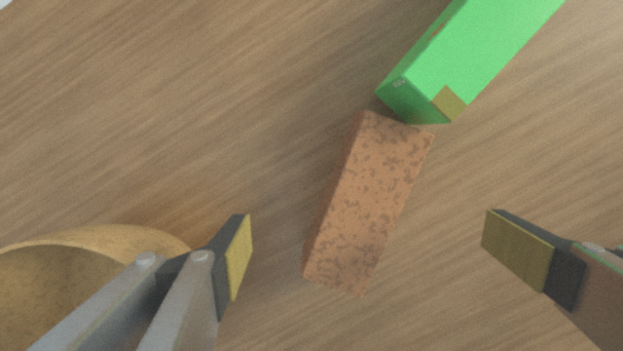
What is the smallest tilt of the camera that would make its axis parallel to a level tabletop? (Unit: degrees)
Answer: 80°
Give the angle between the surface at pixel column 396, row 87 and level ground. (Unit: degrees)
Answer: 90°
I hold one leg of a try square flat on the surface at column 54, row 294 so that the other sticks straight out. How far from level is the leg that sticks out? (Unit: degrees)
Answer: 24°
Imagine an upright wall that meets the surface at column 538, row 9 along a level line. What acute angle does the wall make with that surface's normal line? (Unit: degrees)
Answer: 0°
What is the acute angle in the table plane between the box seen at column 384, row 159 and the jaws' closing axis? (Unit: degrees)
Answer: 69°
